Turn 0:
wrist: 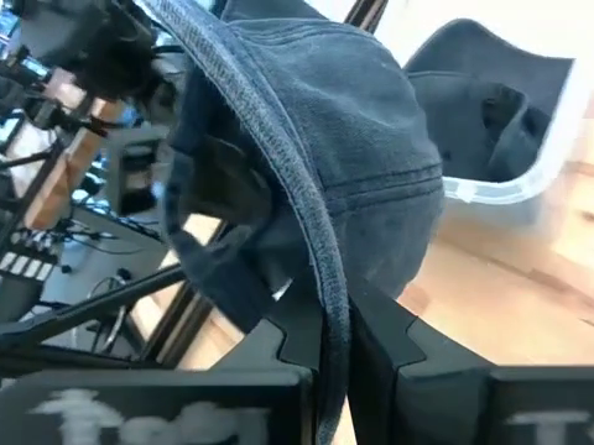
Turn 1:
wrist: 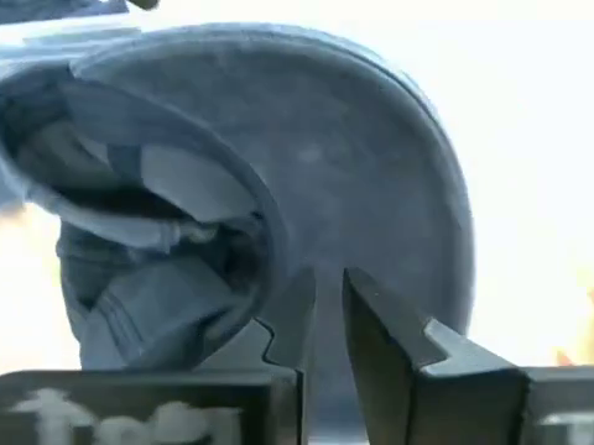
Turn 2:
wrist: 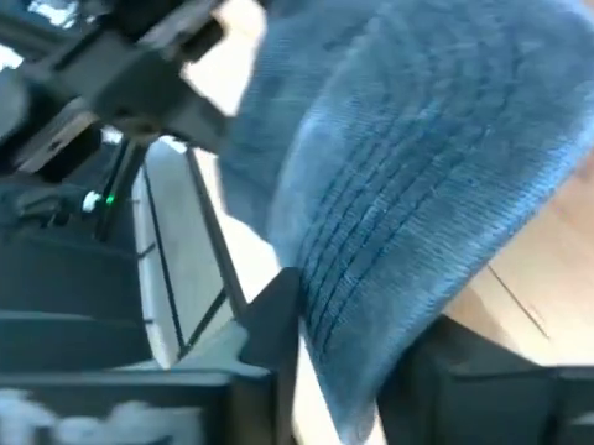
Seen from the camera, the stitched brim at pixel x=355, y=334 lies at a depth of 8.1 cm.
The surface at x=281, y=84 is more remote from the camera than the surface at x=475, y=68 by 4.8 cm.
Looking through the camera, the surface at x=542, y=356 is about 13.9 cm away.
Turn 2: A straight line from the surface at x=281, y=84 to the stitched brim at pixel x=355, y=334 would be 7.8 cm long.
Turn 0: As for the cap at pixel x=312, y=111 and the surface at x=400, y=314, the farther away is the cap at pixel x=312, y=111.
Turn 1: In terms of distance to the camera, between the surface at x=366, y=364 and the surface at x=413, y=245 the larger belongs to the surface at x=413, y=245.
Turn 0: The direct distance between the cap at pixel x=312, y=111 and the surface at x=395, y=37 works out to 54.0 cm.
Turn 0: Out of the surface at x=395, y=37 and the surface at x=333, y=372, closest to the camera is the surface at x=333, y=372.
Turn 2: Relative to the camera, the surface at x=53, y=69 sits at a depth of 13.2 cm.
